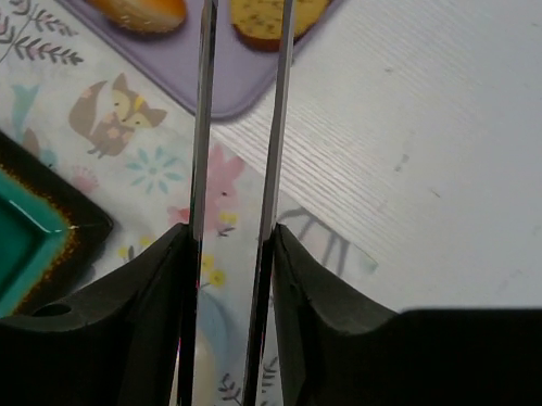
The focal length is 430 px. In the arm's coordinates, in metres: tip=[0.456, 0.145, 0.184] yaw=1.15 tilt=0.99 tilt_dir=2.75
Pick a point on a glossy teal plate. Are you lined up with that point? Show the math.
Glossy teal plate: pixel (1, 235)
Spot straight below the gripper: (252, 232)
Gap right in the picture ≈ -0.187 m
Gap up in the picture ≈ -0.004 m
Picture right, in the arm's axes = (cos(yaw), sin(yaw)) = (cos(1.15), sin(1.15)) = (0.408, 0.913)
Picture up, in the arm's axes = (-sin(yaw), cos(yaw)) = (-0.913, 0.408)
Move = gap right × picture right + gap up × picture up = -0.187 × (0.408, 0.913) + (-0.004) × (-0.913, 0.408) = (-0.073, -0.172) m
Goal = tip + move = (0.456, 0.145) + (-0.073, -0.172) = (0.383, -0.027) m
Distance to move = √((-0.073)² + (-0.172)²) = 0.187 m
Lined up (within 0.02 m)? 0.187 ≥ 0.02, so no
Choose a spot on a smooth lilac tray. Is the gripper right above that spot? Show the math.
Smooth lilac tray: pixel (244, 72)
Spot straight below the gripper: (252, 232)
Gap right in the picture ≈ -0.006 m
Gap up in the picture ≈ 0.119 m
Picture right, in the arm's axes = (cos(yaw), sin(yaw)) = (cos(1.15), sin(1.15)) = (0.408, 0.913)
Picture up, in the arm's axes = (-sin(yaw), cos(yaw)) = (-0.913, 0.408)
Move = gap right × picture right + gap up × picture up = -0.006 × (0.408, 0.913) + 0.119 × (-0.913, 0.408) = (-0.111, 0.043) m
Goal = tip + move = (0.456, 0.145) + (-0.111, 0.043) = (0.345, 0.188) m
Distance to move = √((-0.111)² + 0.043²) = 0.119 m
Lined up (within 0.02 m)? 0.119 ≥ 0.02, so no
